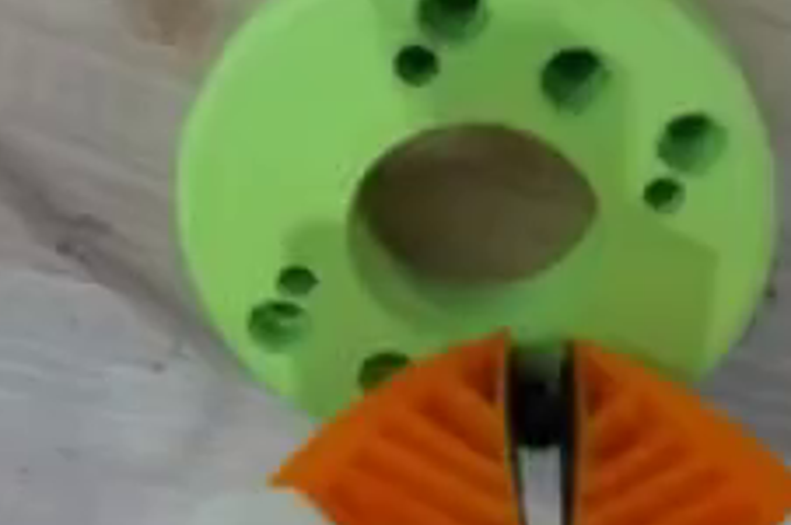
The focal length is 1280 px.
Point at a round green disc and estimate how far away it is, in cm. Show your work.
Position in the image: (477, 12)
Endpoints: (181, 183), (759, 123)
Apparent size = sqrt((759 - 181)**2 + (183 - 123)**2) = 581 px
Real size ~ 8.3 cm
Depth = focal length * real size / apparent size = 1280 * 8.3 / 581 = 18.3 cm
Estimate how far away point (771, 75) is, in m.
0.197
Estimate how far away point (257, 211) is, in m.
0.187
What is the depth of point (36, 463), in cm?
23.8
